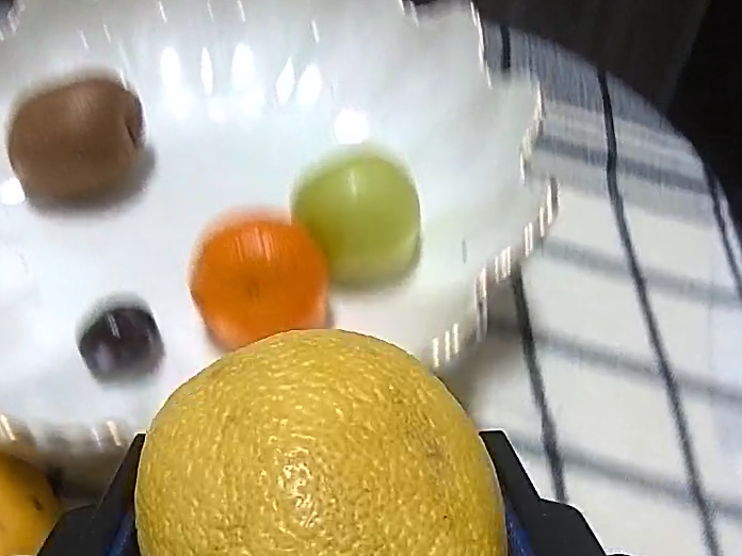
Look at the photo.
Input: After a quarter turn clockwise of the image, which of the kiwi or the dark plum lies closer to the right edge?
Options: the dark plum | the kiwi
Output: the kiwi
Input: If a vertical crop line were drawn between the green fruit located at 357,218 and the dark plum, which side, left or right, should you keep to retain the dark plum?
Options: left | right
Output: left
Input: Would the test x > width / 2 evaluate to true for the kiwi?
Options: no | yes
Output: no
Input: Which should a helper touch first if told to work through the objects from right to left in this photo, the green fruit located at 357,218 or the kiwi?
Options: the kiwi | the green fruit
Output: the green fruit
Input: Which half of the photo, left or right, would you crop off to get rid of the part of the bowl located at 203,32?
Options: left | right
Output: left
